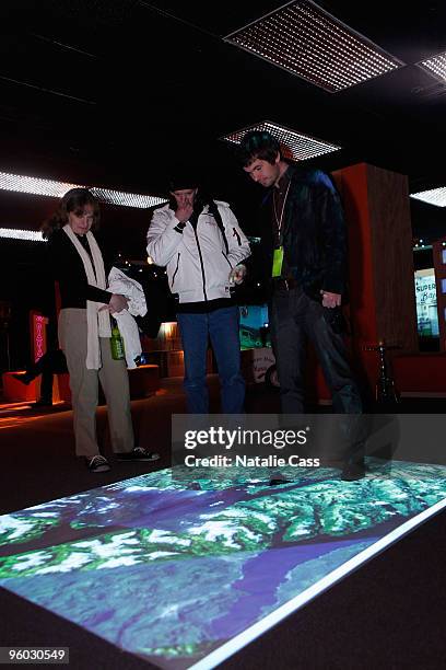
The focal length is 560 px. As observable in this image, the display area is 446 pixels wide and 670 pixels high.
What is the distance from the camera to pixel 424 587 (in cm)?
129

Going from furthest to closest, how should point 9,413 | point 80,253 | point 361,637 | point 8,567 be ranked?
point 9,413, point 80,253, point 8,567, point 361,637

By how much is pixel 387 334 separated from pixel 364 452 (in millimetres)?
3146

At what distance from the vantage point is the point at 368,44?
377cm

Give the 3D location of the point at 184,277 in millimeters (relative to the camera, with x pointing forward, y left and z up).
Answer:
(2666, 186, 275)

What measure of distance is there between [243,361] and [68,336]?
5819 mm

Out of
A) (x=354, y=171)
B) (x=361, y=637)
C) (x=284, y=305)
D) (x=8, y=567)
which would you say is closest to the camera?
(x=361, y=637)

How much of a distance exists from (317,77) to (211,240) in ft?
7.51

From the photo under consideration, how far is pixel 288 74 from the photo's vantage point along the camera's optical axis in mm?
4168

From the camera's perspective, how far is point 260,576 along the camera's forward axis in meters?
1.39

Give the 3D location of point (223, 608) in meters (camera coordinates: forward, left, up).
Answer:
(1.23, 0.00, -0.60)

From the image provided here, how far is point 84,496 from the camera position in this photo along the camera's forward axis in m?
2.30

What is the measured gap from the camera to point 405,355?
5.34m

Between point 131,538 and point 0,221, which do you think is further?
point 0,221

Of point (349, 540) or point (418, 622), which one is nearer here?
point (418, 622)

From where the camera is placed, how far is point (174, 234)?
2619 millimetres

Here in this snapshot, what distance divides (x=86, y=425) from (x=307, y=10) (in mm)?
2715

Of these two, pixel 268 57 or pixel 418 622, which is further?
pixel 268 57

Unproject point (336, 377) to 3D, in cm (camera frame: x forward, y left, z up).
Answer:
(229, -46, -17)

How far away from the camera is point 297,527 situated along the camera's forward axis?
5.67 feet

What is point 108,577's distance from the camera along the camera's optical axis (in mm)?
1440

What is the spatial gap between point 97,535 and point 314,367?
374 centimetres

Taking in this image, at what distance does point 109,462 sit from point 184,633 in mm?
1962
